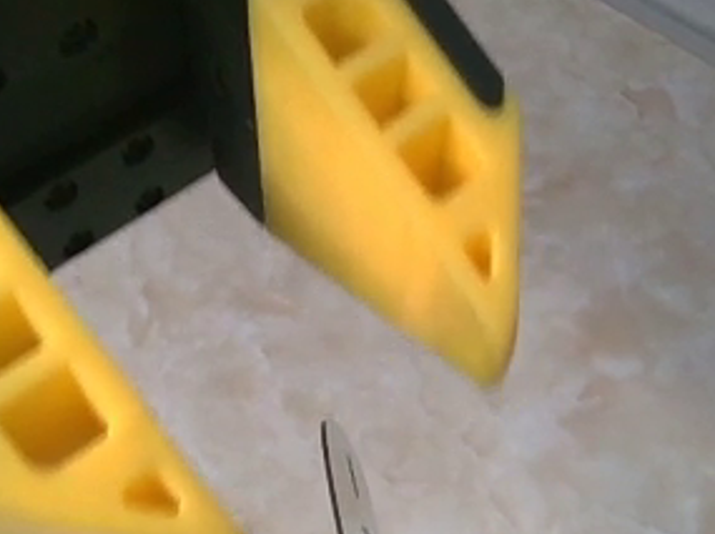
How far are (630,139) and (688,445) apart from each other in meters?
0.23

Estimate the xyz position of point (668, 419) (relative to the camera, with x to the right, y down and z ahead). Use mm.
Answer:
(157, 78, 504)

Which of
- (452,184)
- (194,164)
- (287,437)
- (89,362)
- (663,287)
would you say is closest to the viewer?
(89,362)

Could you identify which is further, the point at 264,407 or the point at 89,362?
the point at 264,407

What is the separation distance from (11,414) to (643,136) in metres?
0.58

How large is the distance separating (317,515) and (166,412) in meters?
0.11

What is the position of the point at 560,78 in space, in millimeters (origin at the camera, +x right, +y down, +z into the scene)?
(139, -129, 688)

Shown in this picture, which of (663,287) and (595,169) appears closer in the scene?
(663,287)

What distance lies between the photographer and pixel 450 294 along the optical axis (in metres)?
0.13

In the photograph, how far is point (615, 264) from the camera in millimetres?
575

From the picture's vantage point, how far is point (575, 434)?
506 millimetres

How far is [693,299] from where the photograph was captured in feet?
1.81

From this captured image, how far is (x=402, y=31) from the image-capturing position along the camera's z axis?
141 millimetres

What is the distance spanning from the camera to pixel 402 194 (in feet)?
0.44

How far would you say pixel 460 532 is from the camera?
478mm

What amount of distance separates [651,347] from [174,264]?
0.952ft

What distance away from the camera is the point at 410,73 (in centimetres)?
14.1

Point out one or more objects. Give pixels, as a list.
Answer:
- key (342, 502)
